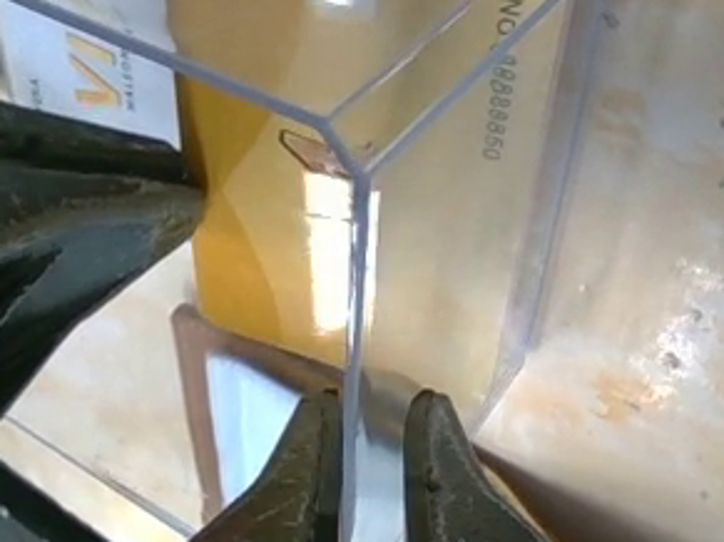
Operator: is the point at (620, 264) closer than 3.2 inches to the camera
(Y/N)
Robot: N
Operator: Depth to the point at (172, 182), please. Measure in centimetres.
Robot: Its depth is about 16.5 centimetres.
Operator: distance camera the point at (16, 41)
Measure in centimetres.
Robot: I'd say 21.6 centimetres.
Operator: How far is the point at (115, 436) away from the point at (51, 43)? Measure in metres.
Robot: Best guess: 0.157 metres.
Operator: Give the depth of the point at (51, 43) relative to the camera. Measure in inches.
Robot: Roughly 8.2 inches.
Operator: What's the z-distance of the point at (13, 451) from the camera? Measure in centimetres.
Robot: Roughly 39.6 centimetres from the viewpoint.
